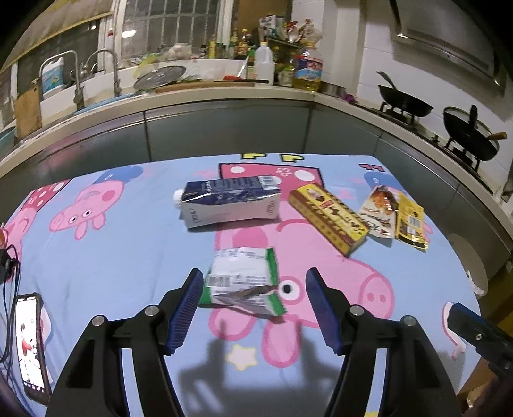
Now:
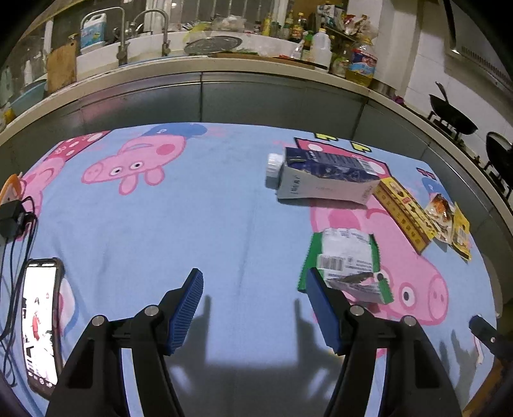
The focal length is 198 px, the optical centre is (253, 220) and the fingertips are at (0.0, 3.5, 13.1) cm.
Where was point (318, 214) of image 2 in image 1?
[223, 236]
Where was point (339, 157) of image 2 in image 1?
[236, 181]
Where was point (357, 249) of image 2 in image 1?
[248, 265]
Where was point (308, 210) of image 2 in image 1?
[214, 234]
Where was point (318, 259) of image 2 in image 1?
[207, 279]
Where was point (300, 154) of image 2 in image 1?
[195, 188]
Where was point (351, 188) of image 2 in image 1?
[250, 207]
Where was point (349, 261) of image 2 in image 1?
[238, 278]
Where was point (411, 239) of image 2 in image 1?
[333, 243]
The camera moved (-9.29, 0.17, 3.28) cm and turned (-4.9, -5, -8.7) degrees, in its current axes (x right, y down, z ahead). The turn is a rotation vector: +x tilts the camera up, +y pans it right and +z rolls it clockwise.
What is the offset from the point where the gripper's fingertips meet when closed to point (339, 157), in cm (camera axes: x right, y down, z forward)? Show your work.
Same point in image 1: (236, 181)
Lens distortion: too large to triangulate
Depth: about 21.1 cm
Right of the camera: about 10.1 cm
Down from the camera: about -7.5 cm
From the fingertips = (right, down, depth) - fingertips = (10.1, -7.5, 21.1) - (0.0, 3.5, 13.1) = (10.1, -11.0, 8.0) cm
Between the fingers? no
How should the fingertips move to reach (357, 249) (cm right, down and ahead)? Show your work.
Same point in image 1: (248, 265)
Lens distortion: too large to triangulate
Depth: about 16.8 cm
Right of the camera: about 9.9 cm
Down from the camera: about 2.7 cm
From the fingertips = (right, down, depth) - fingertips = (9.9, 2.7, 16.8) - (0.0, 3.5, 13.1) = (9.9, -0.8, 3.7) cm
Between the fingers? no
